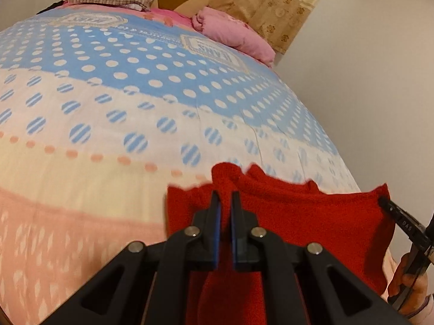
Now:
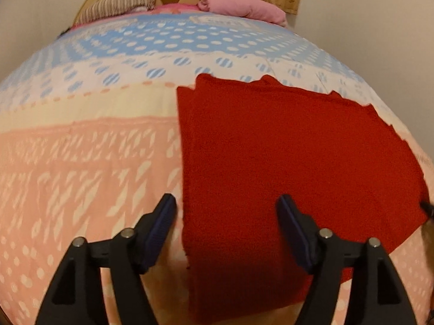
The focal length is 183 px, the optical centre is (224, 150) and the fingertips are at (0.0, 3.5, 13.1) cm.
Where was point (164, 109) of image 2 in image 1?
[145, 211]
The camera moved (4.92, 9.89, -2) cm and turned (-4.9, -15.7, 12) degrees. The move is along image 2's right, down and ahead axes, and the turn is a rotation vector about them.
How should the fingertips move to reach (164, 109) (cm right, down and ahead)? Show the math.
Match in image 1: (145, 211)
Lens distortion: too large to triangulate
Depth by eye ≈ 18.8 cm
Right of the camera ≈ -6.6 cm
Down from the camera ≈ -4.5 cm
Offset = (right, down, depth) - fingertips = (-6.6, -4.5, 18.8) - (0.0, 3.5, 13.1) = (-6.6, -8.0, 5.7) cm
Between the fingers? no
